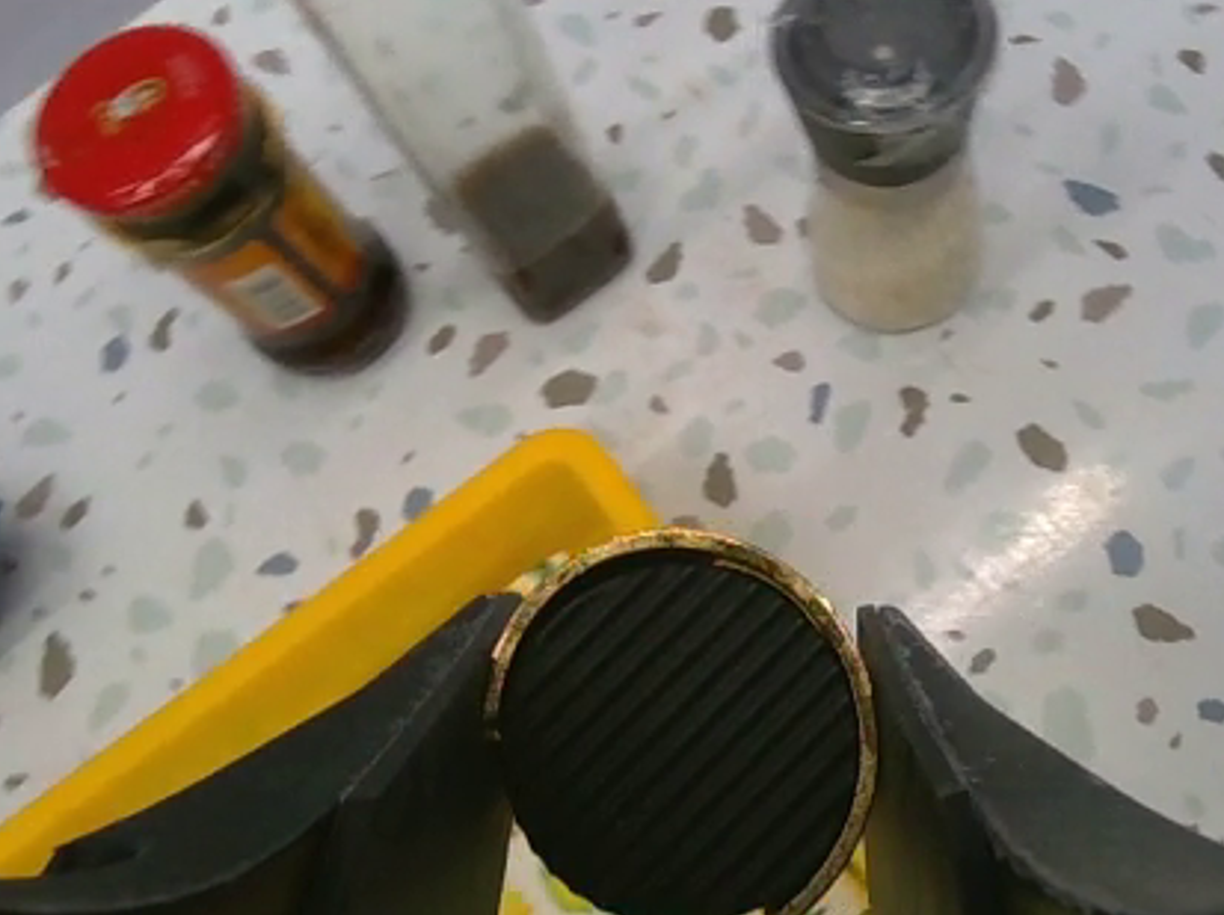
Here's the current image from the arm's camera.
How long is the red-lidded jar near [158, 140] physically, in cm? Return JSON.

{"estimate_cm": 14}

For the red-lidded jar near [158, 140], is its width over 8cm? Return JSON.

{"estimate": false}

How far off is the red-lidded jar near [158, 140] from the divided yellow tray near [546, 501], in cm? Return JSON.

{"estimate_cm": 16}

